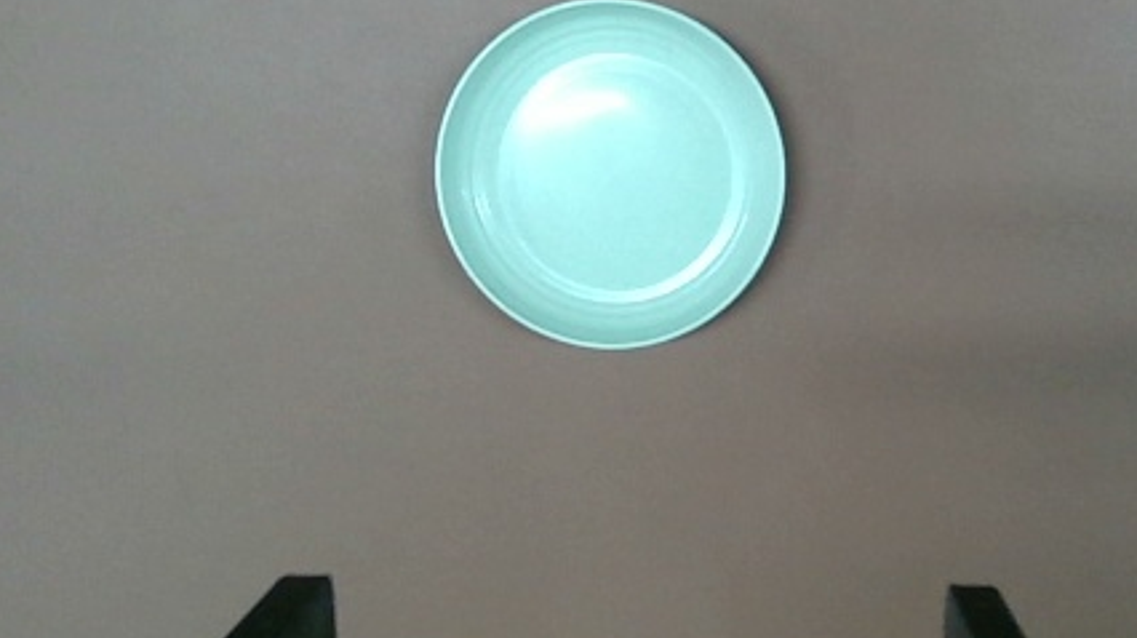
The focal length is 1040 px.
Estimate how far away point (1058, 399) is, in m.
0.623
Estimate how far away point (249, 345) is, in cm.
63.5
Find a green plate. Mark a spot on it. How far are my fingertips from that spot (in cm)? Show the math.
Where the fingertips would meet: pixel (642, 637), depth ≈ 16.4 cm
Green plate: pixel (615, 172), depth ≈ 60.8 cm
Ahead = object depth - fingertip depth = 60.8 - 16.4 = 44.4 cm
Right of the fingertips ≈ -4.4 cm
Down from the fingertips ≈ -10.6 cm
Distance = sqrt(ahead^2 + right^2 + down^2) = sqrt(44.4^2 + (-4.4)^2 + (-10.6)^2) = 45.9 cm
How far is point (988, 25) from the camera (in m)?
0.595
